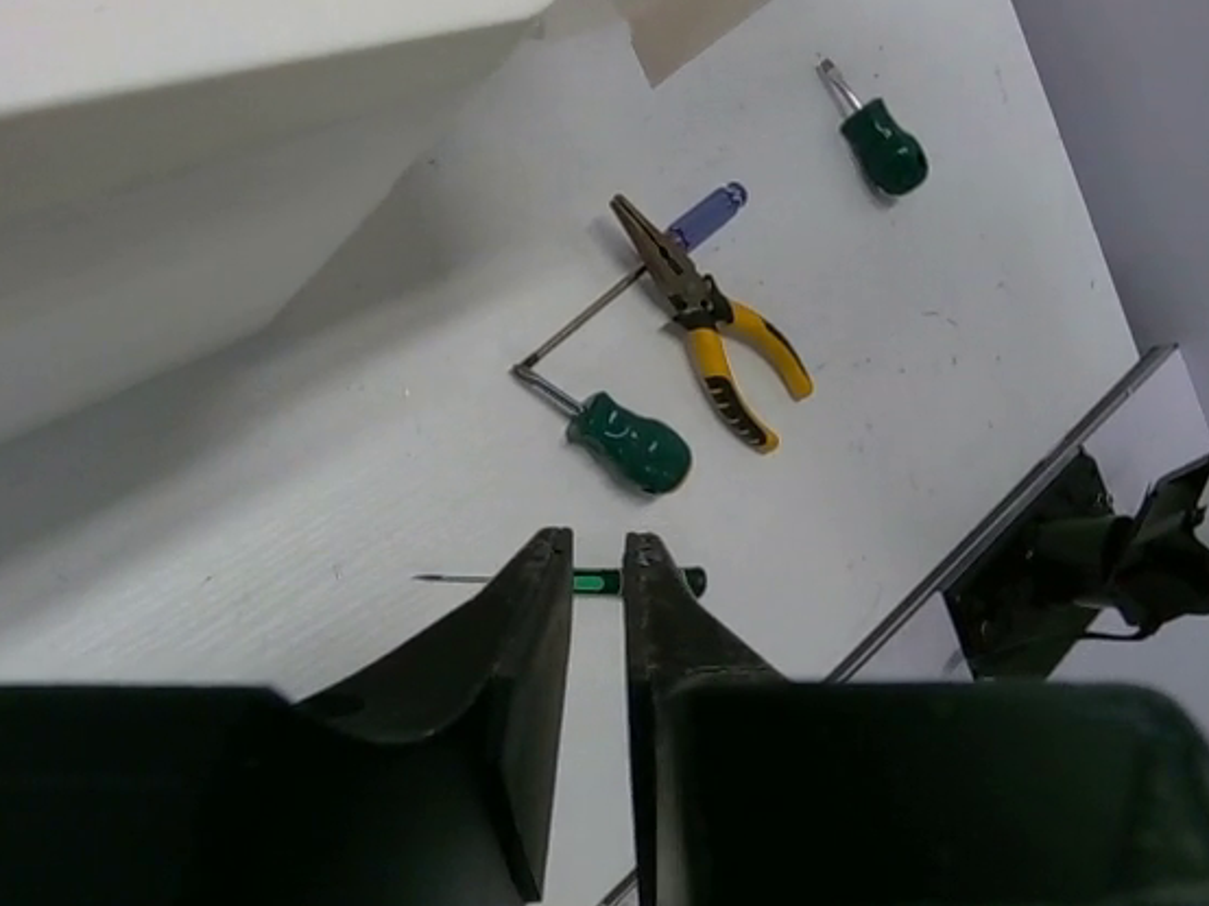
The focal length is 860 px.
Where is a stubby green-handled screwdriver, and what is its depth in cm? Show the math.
Location: (893, 162)
Endpoints: (819, 63), (913, 189)
Apparent size = sqrt((913 - 819)^2 + (189 - 63)^2) = 157 px
Actual size: about 9.8 cm
Depth = focal length * actual size / apparent size = 860 * 9.8 / 157 = 53.7 cm
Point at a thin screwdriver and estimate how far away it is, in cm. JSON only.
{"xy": [723, 204], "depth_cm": 47.1}
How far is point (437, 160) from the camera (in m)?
0.393
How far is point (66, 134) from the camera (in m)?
0.097
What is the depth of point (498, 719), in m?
0.080
